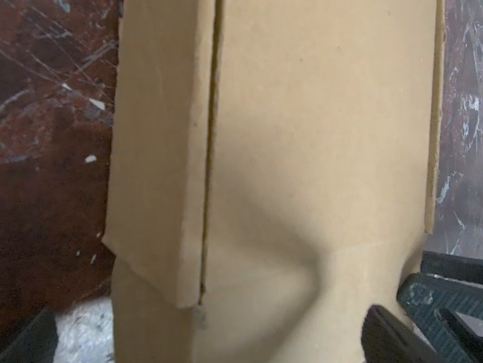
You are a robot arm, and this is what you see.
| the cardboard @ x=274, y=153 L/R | right |
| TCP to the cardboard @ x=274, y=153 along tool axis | 0.6 in |
